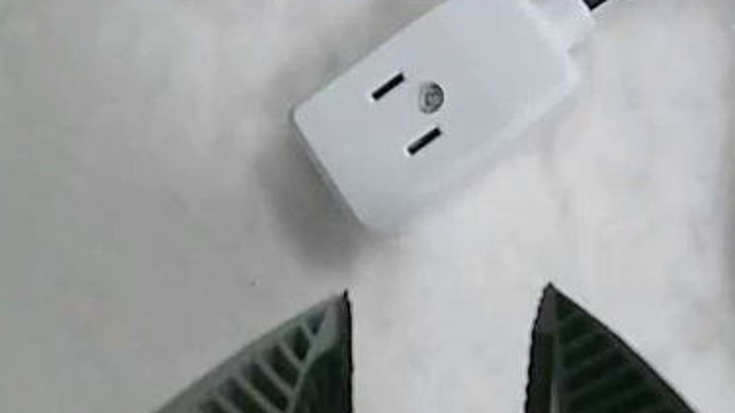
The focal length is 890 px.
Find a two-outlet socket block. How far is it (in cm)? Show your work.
Pixel: (448, 92)
Endpoints: (328, 183), (578, 1)
Apparent size = √((578 − 328)² + (183 − 1)²) = 309 px
Real size ≈ 4.9 cm
Depth = focal length × real size ÷ apparent size = 890 × 4.9 ÷ 309 = 14.1 cm
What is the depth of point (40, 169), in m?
0.17
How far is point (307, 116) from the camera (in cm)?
14.3
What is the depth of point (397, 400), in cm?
15.6
